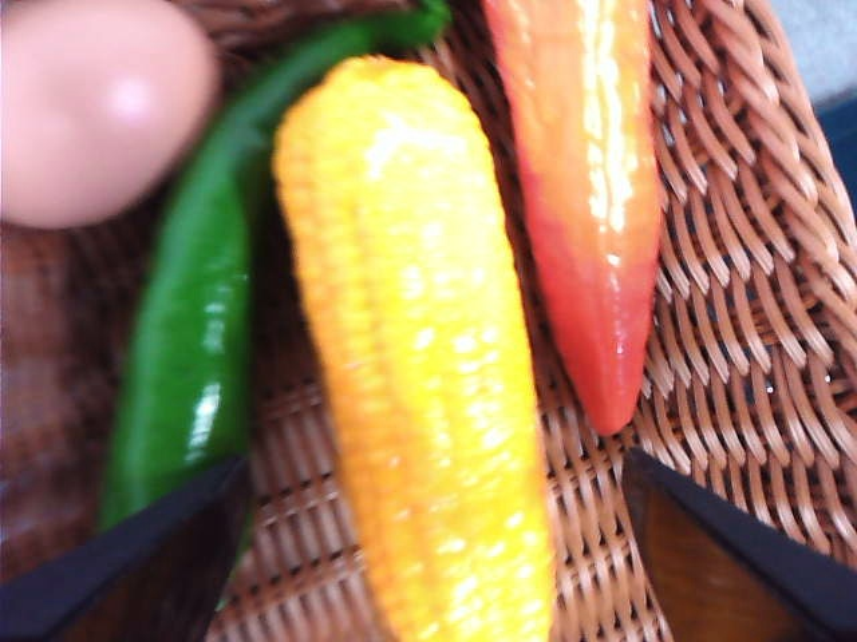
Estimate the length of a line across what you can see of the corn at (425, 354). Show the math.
Real span ≈ 4.4 cm
Endpoints: (324, 377), (525, 333)
Span in pixels = √((525 - 324)² + (377 - 333)²) = 206 px
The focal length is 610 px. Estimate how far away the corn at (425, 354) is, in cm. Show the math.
Depth = focal length · real span / span in pixels = 610 · 4.4 / 206 = 13.0 cm
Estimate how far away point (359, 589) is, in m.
0.158
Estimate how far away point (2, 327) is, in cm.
13.1
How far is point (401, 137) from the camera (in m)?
0.119
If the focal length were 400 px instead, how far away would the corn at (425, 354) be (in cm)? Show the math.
Depth = focal length · real span / span in pixels = 400 · 4.4 / 206 = 8.5 cm
